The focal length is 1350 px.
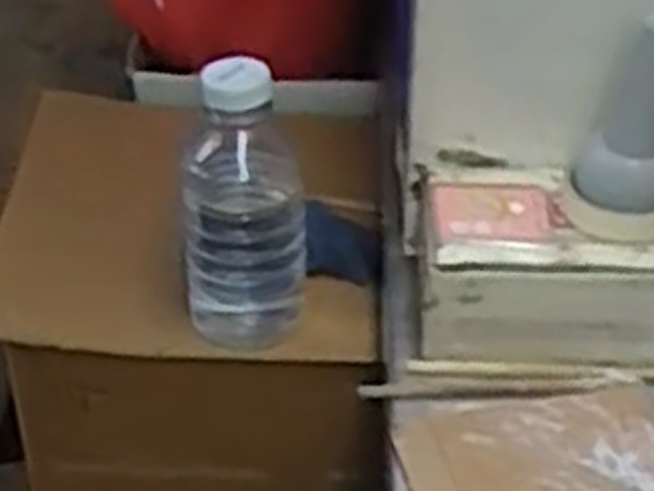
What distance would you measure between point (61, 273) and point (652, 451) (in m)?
0.580

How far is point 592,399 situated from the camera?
92.9cm

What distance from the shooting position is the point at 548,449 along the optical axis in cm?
86.2

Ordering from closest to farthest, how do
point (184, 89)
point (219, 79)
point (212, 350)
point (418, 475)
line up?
point (418, 475) → point (219, 79) → point (212, 350) → point (184, 89)

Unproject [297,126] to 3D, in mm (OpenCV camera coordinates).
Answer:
(-29, -118, 1343)

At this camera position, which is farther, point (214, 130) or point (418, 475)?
point (214, 130)

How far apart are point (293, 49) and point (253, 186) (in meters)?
0.346

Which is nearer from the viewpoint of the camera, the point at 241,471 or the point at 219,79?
the point at 219,79

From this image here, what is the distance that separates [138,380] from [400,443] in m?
0.301

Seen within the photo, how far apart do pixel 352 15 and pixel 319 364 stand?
0.395 m

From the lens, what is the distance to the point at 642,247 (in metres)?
0.901

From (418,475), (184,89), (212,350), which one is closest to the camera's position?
(418,475)

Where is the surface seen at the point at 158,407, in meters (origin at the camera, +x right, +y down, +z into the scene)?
(-0.140, 0.134, 1.117)

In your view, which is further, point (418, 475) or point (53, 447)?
point (53, 447)

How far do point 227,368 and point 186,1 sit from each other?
45.0cm

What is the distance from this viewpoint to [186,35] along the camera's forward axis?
1.410 metres

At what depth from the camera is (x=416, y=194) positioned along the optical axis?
1024 millimetres

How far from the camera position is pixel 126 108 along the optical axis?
132.2 cm

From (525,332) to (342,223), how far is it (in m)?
0.298

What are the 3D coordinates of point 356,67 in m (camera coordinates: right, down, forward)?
(0.029, -0.178, 1.354)

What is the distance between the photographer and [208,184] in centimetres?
100.9

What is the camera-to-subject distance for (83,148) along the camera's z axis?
130.3 centimetres

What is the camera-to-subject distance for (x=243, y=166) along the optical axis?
103.2 cm
